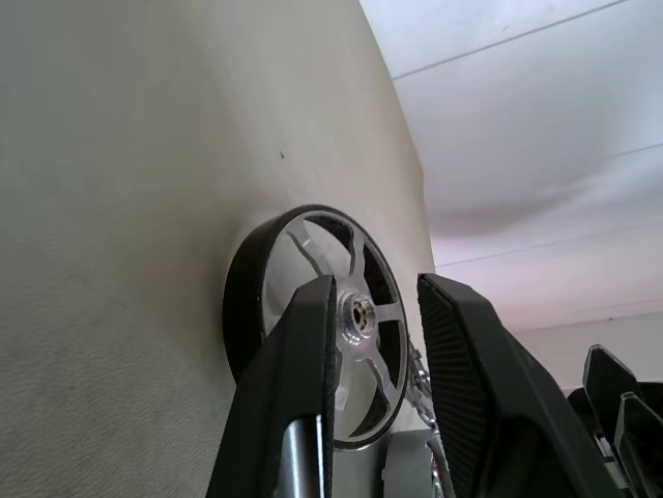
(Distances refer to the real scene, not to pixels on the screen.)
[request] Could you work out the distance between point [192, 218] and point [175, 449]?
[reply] 61 mm
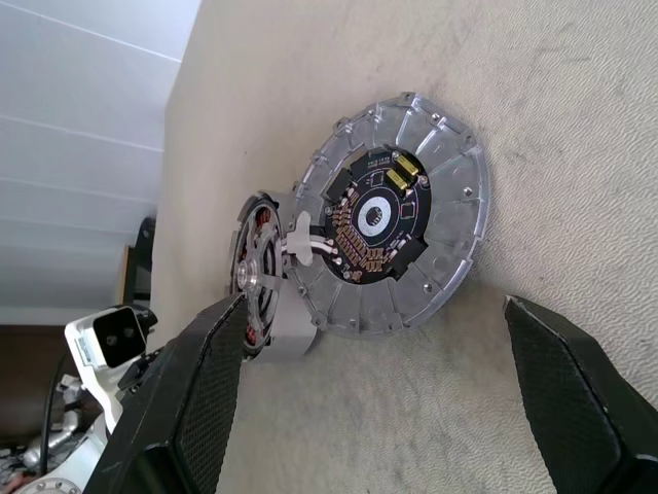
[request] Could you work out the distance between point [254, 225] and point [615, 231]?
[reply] 151 mm
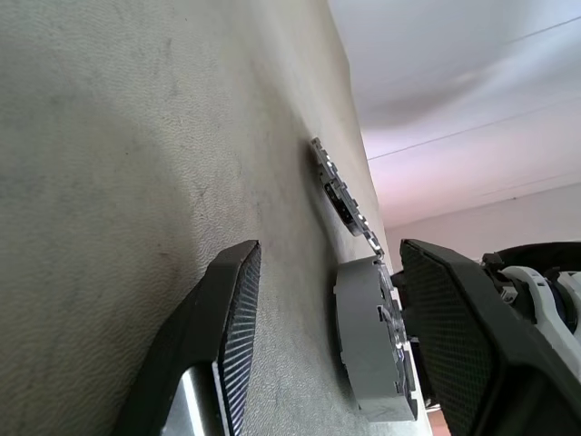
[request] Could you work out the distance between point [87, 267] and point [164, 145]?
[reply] 41 mm
